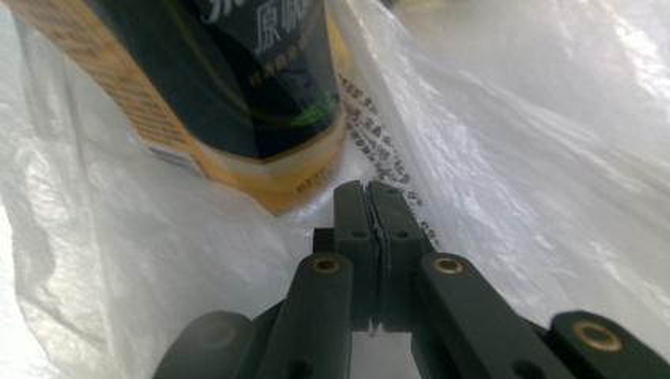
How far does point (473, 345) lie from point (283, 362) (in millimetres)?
28

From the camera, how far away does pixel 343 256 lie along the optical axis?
71 mm

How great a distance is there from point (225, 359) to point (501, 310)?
45mm

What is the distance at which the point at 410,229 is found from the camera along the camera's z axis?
80mm

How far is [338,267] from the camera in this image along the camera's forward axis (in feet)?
0.224

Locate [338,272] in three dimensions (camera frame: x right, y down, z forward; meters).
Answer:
(0.001, 0.016, 0.067)

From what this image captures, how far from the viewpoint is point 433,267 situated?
69 mm

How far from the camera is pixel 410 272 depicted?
0.076 metres

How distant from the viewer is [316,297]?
0.198 ft

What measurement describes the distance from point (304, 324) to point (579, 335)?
0.042 meters

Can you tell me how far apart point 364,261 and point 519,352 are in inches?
1.39

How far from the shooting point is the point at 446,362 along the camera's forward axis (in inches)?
2.37

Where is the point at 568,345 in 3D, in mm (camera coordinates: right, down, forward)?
(35, 24, 52)

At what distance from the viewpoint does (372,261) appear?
0.254 feet

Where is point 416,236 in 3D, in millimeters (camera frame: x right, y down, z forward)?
(19, 11, 78)

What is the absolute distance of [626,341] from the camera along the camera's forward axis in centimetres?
5.2
